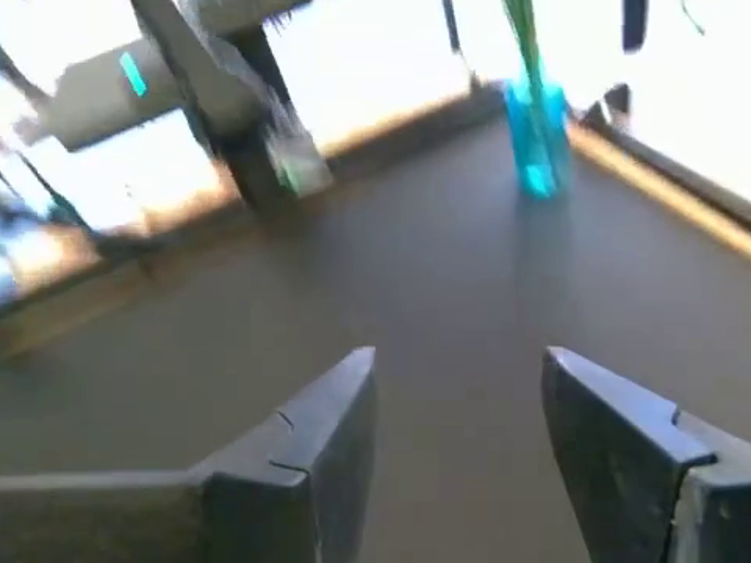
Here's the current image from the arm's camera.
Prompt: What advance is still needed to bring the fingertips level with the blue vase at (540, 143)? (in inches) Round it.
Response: 17

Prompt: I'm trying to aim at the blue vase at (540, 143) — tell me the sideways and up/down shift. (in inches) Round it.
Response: right by 4, up by 0

